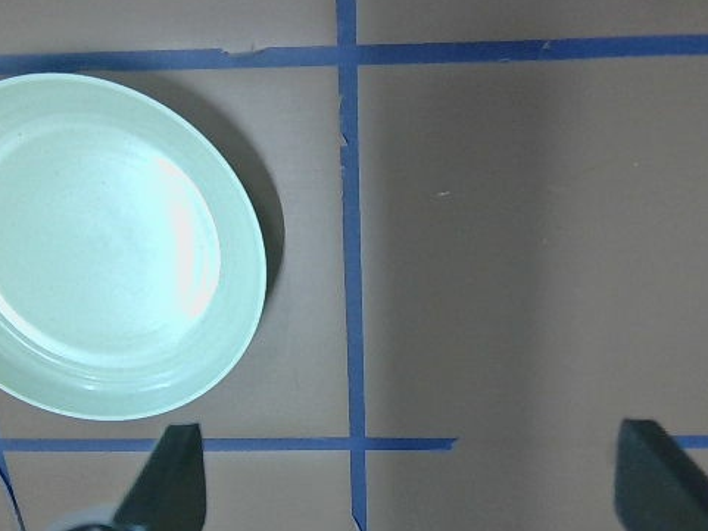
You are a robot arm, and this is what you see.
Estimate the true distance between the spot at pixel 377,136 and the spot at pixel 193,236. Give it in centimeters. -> It's about 11.5 centimeters.
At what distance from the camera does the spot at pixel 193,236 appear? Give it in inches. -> About 15.0 inches from the camera.
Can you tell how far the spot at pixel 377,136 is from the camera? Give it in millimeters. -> Roughly 362 millimeters from the viewpoint.
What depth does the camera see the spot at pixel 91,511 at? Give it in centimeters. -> About 46.4 centimeters from the camera.
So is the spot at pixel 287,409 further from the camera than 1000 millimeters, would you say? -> No
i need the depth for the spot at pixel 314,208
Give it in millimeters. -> It's about 378 millimeters away.
